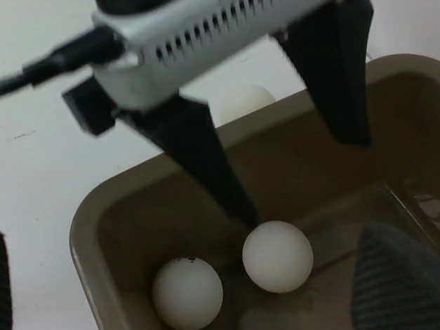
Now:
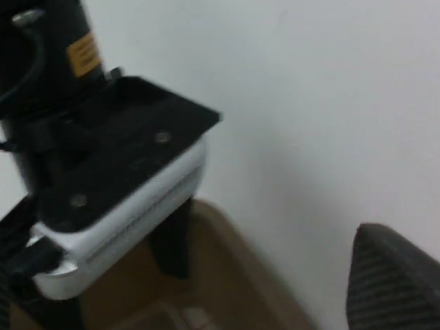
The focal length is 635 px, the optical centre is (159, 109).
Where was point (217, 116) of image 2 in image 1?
moved
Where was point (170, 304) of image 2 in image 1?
[393, 182]
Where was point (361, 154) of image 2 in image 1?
out of view
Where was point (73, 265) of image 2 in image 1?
moved
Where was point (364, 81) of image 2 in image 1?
out of view
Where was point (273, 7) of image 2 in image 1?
out of view
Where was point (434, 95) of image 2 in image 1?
out of view
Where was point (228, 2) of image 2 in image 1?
out of view
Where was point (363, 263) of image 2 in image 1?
on the gripper
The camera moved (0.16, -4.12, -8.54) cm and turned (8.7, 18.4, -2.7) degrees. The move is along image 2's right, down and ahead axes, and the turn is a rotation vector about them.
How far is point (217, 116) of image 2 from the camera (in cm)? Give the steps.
In image 1: it moved, so can't triangulate
Estimated depth ≈ 26.6 cm
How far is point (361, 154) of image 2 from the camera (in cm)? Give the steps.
In image 1: out of view, so can't triangulate
Estimated depth ≈ 35.8 cm
